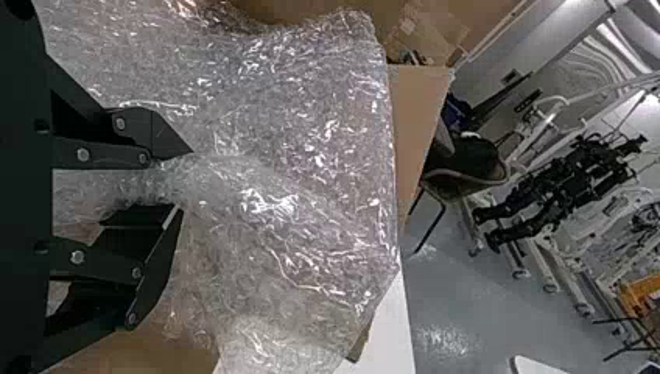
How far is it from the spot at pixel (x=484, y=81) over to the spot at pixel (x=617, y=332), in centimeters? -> about 346.6cm
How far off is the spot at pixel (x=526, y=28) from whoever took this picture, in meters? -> about 4.339m
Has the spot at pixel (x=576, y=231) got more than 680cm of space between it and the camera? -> nope
